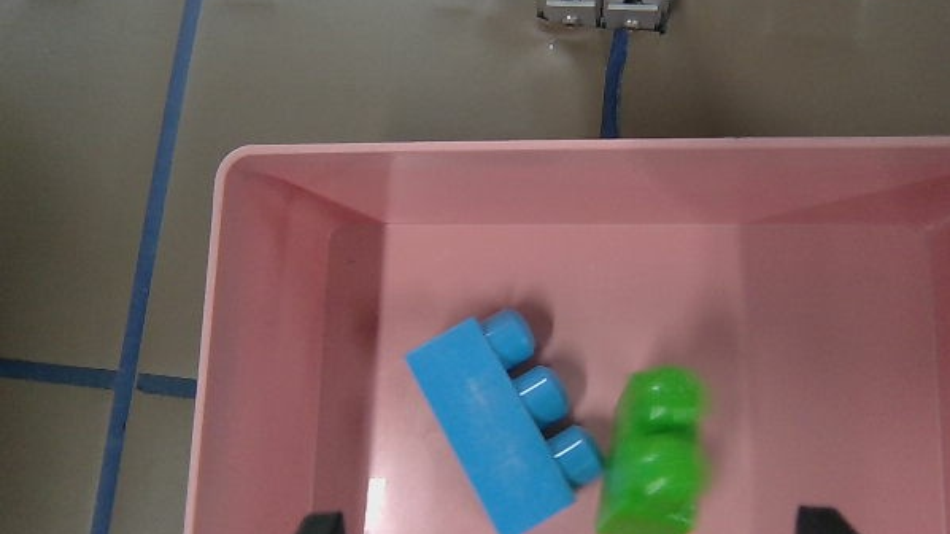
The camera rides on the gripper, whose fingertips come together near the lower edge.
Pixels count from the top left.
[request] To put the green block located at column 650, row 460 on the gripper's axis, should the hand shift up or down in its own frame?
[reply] down
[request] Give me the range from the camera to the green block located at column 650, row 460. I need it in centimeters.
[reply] 30.1
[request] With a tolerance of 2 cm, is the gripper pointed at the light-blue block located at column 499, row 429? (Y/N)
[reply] N
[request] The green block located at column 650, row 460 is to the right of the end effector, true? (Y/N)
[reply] Y
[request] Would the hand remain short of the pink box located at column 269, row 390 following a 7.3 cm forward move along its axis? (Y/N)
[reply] Y
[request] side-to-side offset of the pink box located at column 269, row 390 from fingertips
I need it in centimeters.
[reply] left 12.2
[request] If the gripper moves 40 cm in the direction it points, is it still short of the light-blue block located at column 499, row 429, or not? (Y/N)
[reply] N
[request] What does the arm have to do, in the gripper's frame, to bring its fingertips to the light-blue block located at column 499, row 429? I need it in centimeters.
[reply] left 1.8, down 3.8, forward 17.1
